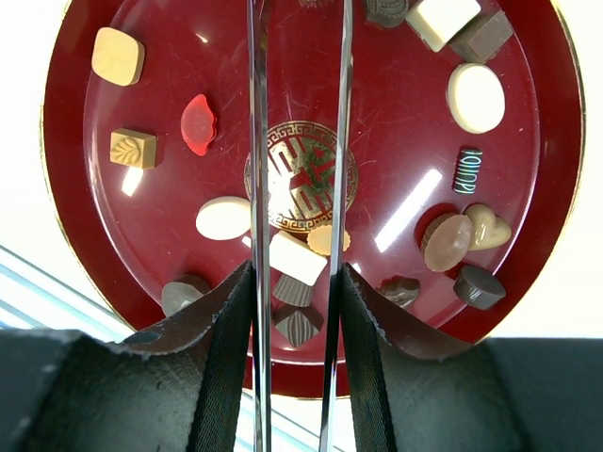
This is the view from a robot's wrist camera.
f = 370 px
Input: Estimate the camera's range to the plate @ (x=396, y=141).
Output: 216 millimetres
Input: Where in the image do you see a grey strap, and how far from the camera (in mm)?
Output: grey strap not found
